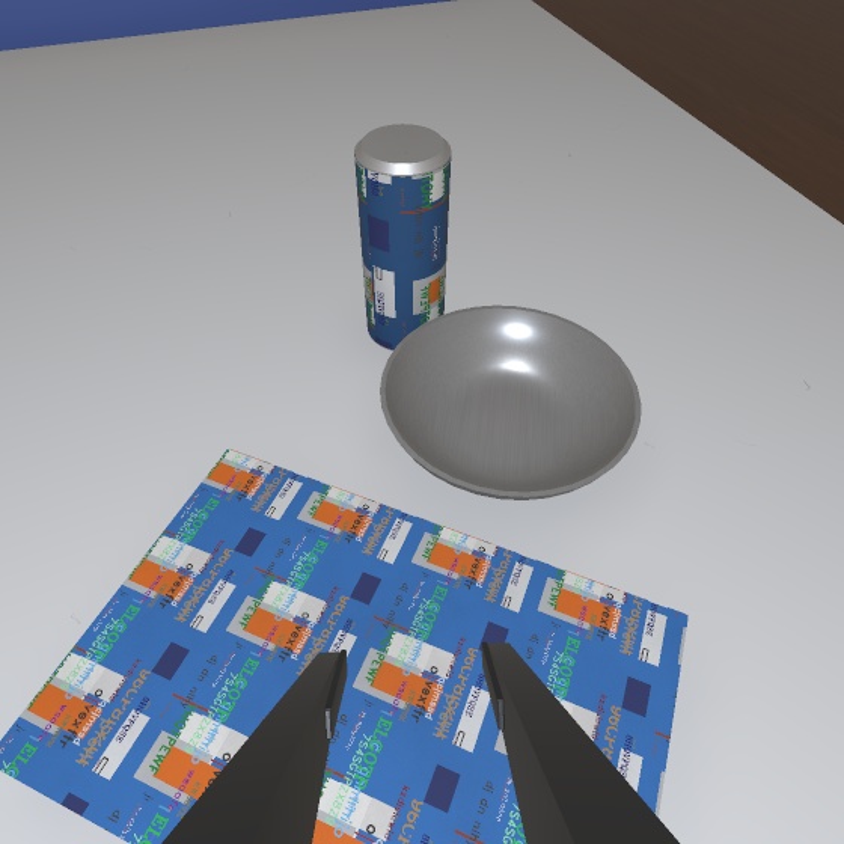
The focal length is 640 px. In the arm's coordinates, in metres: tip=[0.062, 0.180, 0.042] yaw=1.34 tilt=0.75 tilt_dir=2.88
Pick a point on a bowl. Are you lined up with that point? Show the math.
Bowl: pixel (510, 401)
Spot straight below the gripper: (414, 762)
Offset right in the picture ≈ 0.068 m
Offset up in the picture ≈ 0.206 m
Picture right, in the arm's axes = (cos(yaw), sin(yaw)) = (cos(1.34), sin(1.34)) = (0.229, 0.973)
Picture up, in the arm's axes = (-sin(yaw), cos(yaw)) = (-0.973, 0.229)
Move = offset right · picture right + offset up · picture up = 0.068 · (0.229, 0.973) + 0.206 · (-0.973, 0.229) = (-0.185, 0.113) m
New position = tip + move = (0.062, 0.180) + (-0.185, 0.113) = (-0.123, 0.293) m
Distance to move = √((-0.185)² + 0.113²) = 0.217 m
Lined up (within 0.02 m)? 0.217 ≥ 0.02, so no
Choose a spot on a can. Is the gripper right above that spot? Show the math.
Can: pixel (403, 228)
Spot straight below the gripper: (414, 762)
Offset right in the picture ≈ 0.004 m
Offset up in the picture ≈ 0.254 m
Picture right, in the arm's axes = (cos(yaw), sin(yaw)) = (cos(1.34), sin(1.34)) = (0.229, 0.973)
Picture up, in the arm's axes = (-sin(yaw), cos(yaw)) = (-0.973, 0.229)
Move = offset right · picture right + offset up · picture up = 0.004 · (0.229, 0.973) + 0.254 · (-0.973, 0.229) = (-0.246, 0.062) m
New position = tip + move = (0.062, 0.180) + (-0.246, 0.062) = (-0.184, 0.242) m
Distance to move = √((-0.246)² + 0.062²) = 0.254 m
Lined up (within 0.02 m)? 0.254 ≥ 0.02, so no
